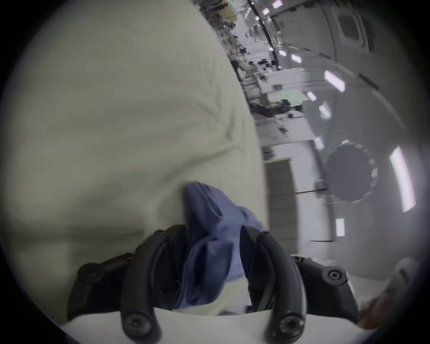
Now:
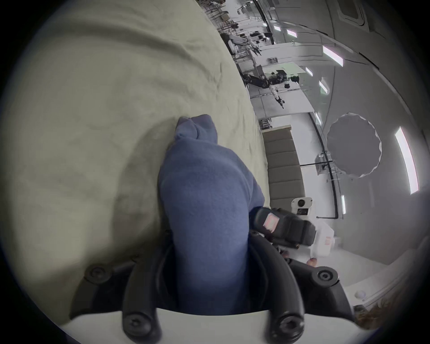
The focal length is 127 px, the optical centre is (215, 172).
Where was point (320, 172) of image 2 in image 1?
[318, 196]
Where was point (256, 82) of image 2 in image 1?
[262, 111]
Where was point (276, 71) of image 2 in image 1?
[281, 100]
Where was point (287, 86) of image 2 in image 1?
[291, 115]
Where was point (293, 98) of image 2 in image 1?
[295, 127]
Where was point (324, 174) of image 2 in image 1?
[321, 198]
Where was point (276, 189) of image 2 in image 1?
[275, 217]
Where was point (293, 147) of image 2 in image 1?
[293, 178]
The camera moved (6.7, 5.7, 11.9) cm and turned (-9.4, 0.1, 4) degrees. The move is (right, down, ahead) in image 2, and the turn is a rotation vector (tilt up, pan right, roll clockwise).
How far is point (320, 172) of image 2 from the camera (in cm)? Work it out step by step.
In image 1: (318, 196)
Lens distortion: too large to triangulate
Depth ~ 550.2 cm
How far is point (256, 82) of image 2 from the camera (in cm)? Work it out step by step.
In image 1: (262, 111)
Lens distortion: too large to triangulate
Depth ~ 210.8 cm
